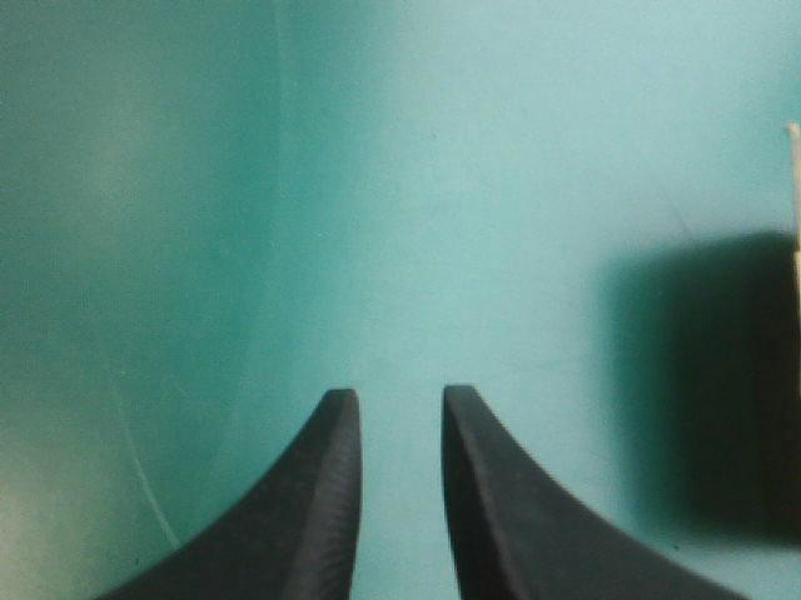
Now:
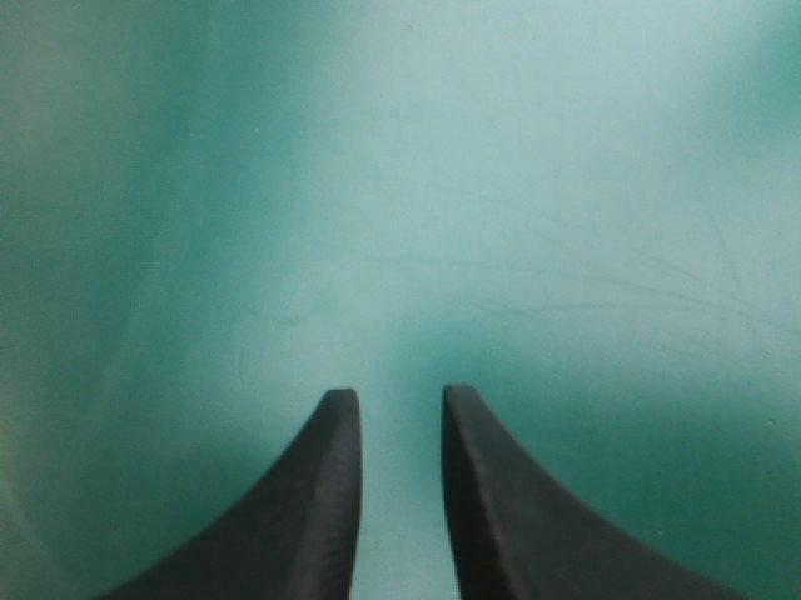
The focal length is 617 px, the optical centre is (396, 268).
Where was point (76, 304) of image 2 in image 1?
[200, 381]
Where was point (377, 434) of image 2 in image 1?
[429, 471]
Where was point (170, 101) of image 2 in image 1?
[257, 219]
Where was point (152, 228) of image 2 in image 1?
[250, 318]
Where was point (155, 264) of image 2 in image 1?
[254, 346]
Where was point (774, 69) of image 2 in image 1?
[759, 136]
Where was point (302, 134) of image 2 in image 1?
[357, 234]
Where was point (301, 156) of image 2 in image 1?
[357, 252]
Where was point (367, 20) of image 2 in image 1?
[403, 136]
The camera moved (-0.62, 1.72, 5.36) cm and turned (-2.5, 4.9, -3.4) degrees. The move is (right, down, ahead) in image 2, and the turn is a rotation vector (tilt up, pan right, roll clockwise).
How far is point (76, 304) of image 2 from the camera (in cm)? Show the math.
Same point in image 1: (200, 381)
Lens distortion: small
Without the rotation = (200, 381) rotated by (2.5, -4.9, 3.4) degrees = (136, 343)
Disparity in x = 136 - 76 = 60 px
Pixels from centre = 136 - 396 = -260 px
Depth = (focal length * move right - pixels from centre * move ahead) / disparity = (617 * (-0.62) - (-260) * 5.36) / 60 = (-382.54 - (-1393.6)) / 60 = 1011.06 / 60 = 16.9 cm
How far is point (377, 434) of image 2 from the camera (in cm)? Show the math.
Same point in image 1: (429, 471)
Lens distortion: small
Without the rotation = (429, 471) rotated by (2.5, -4.9, 3.4) degrees = (365, 442)
Disparity in x = 365 - 377 = -12 px
Pixels from centre = 365 - 396 = -31 px
Depth = (focal length * move right - pixels from centre * move ahead) / disparity = (617 * (-0.62) - (-31) * 5.36) / (-12) = (-382.54 - (-166.16)) / (-12) = -216.38 / (-12) = 18.0 cm
